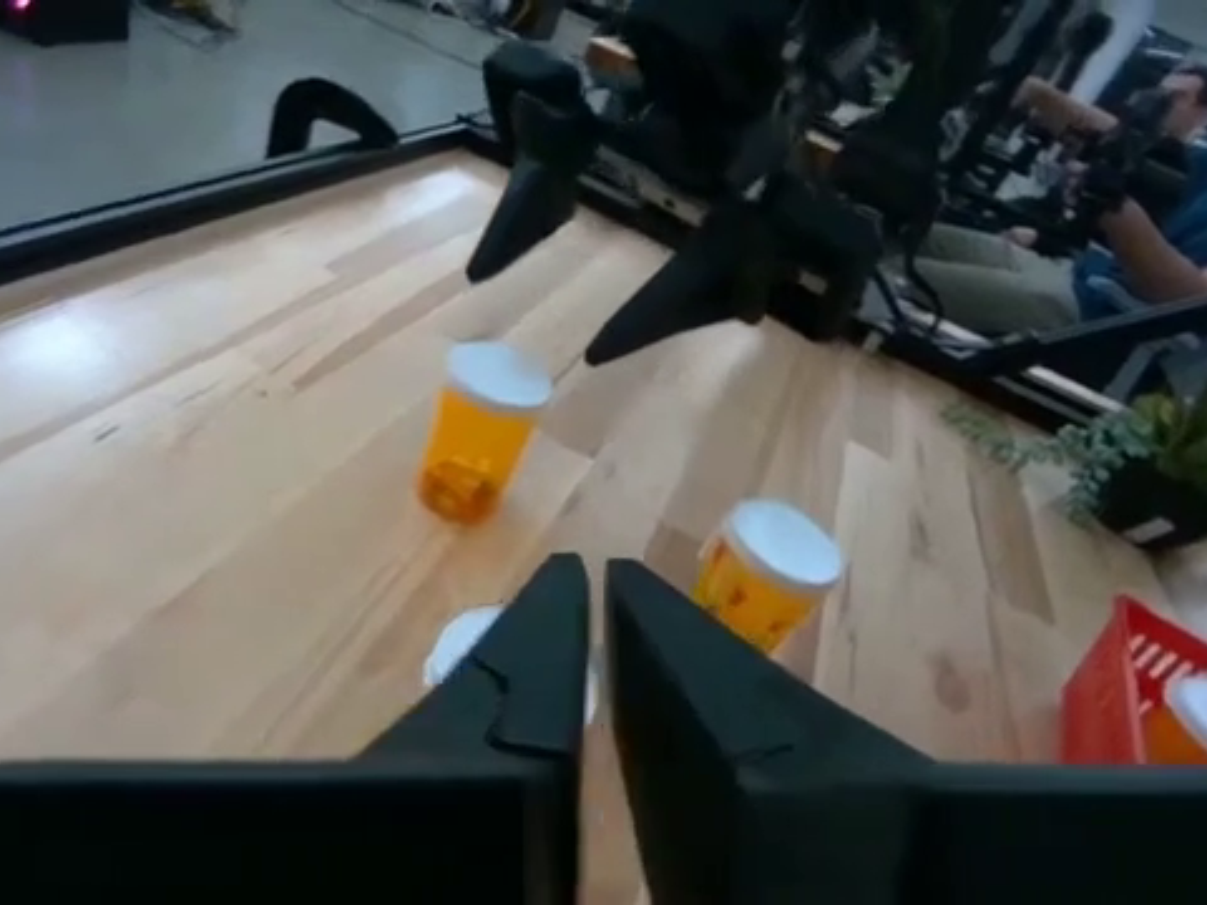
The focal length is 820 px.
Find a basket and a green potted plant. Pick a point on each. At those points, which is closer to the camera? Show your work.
Basket: pixel (1168, 652), depth ≈ 36.8 cm
Green potted plant: pixel (1180, 463), depth ≈ 51.5 cm
Compare the depths: 36.8 < 51.5
Closer: basket
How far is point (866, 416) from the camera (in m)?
0.588
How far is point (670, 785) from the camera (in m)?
0.073
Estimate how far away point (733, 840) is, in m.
0.059
